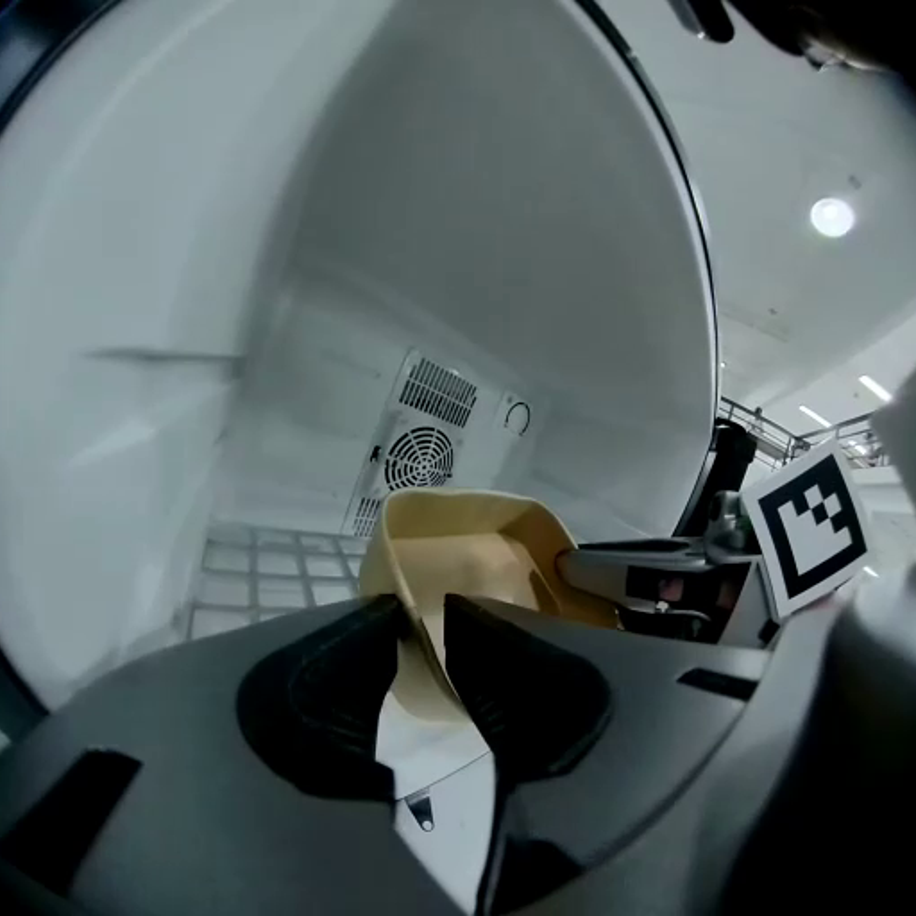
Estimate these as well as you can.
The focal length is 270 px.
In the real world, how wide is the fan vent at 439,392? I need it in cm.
around 4.8 centimeters

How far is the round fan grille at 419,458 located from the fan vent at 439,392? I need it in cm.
around 7.0 centimeters

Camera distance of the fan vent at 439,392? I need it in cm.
around 26.9 centimeters

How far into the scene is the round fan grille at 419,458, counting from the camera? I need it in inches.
around 10.6 inches

